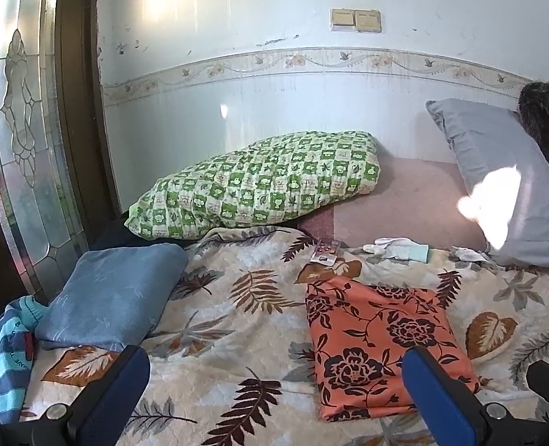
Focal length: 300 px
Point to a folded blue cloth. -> (115, 297)
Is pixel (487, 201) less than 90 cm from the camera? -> yes
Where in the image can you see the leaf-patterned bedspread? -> (226, 414)
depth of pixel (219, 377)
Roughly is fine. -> 38 cm
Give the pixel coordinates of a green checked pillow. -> (260, 186)
